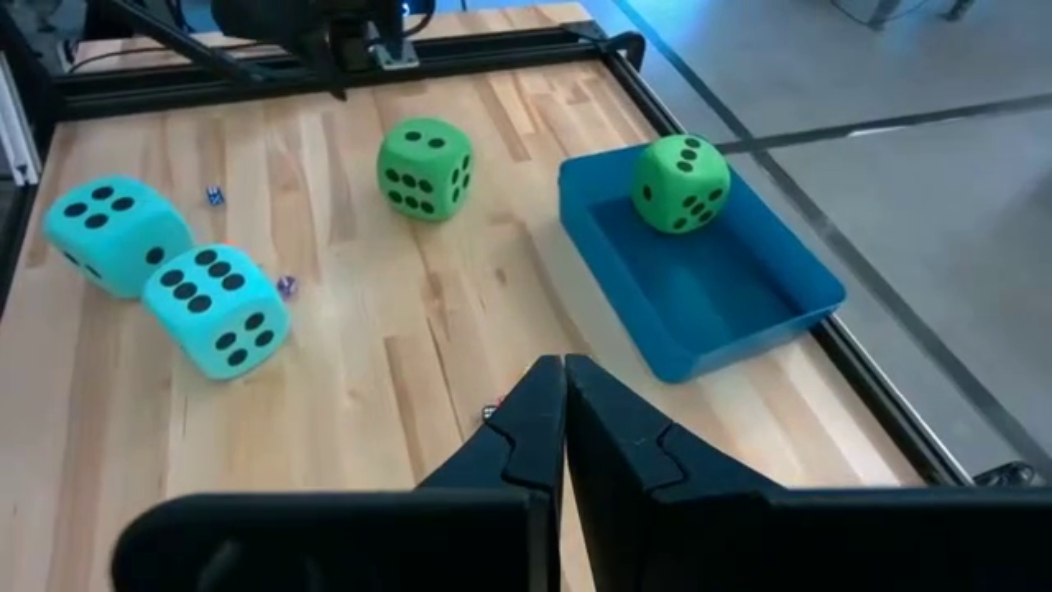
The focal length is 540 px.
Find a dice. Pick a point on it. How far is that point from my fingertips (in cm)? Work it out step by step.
Where the fingertips would meet: pixel (574, 383), depth ≈ 10.9 cm
Dice: pixel (115, 227), depth ≈ 44.6 cm
Forward = object depth - fingertip depth = 44.6 - 10.9 = 33.7 cm
Right of the fingertips ≈ -35.3 cm
Down from the fingertips ≈ -7.3 cm
Straight-line distance = √(forward² + right² + down²) = √(33.7² + (-35.3)² + (-7.3)²) = 49.3 cm
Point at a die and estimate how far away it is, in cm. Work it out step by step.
Position in the image: (424, 150)
Edges: (425, 119), (425, 219)
Size in pixels = 219 - 119 = 100 px
Physical size ≈ 10.5 cm
Depth = focal length · physical size / size in pixels = 540 · 10.5 / 100 = 56.7 cm
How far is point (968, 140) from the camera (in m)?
2.280
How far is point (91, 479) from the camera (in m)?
0.397
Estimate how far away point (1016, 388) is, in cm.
153.8
